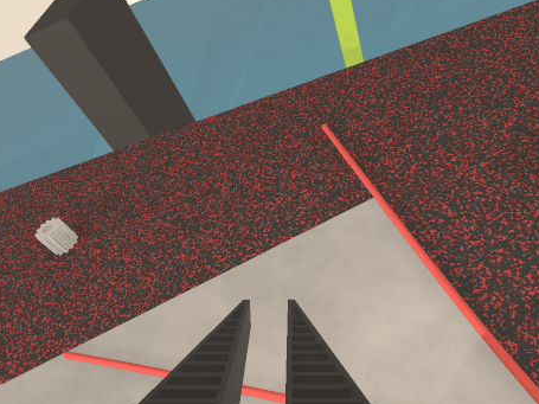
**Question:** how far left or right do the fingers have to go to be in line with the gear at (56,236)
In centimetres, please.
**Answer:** left by 19.0 cm

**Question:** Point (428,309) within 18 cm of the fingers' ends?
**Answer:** yes

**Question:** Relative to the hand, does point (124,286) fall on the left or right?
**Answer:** left

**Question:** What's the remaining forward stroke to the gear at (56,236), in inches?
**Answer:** 7.2 in

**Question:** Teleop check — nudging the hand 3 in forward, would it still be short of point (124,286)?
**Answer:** yes

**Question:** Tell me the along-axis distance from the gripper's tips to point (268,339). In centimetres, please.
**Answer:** 5.8 cm

